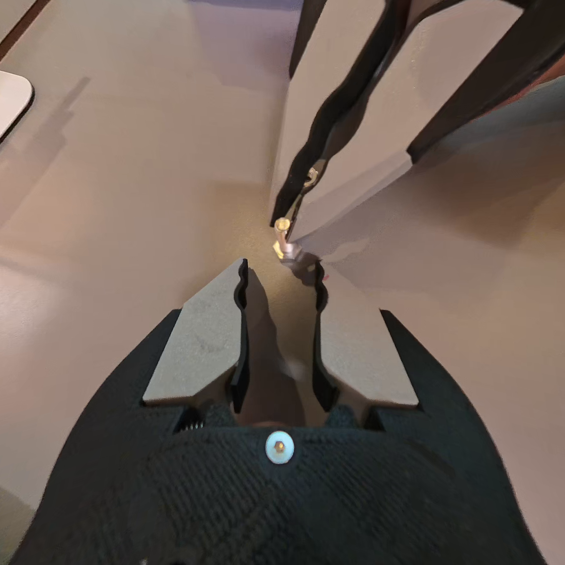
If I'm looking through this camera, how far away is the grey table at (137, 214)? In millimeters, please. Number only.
181
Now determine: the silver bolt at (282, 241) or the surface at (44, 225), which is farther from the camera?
surface at (44, 225)
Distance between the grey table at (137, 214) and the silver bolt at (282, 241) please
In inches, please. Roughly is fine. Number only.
5
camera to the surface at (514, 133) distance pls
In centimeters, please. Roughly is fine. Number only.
16
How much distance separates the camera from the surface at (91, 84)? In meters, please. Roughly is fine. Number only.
0.22
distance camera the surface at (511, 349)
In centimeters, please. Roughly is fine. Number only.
13
